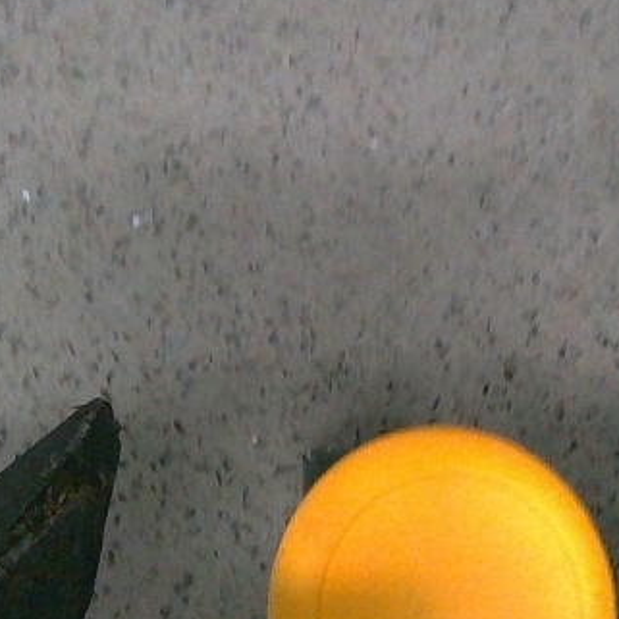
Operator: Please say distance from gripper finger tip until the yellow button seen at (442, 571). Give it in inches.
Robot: Approx. 0.9 inches.
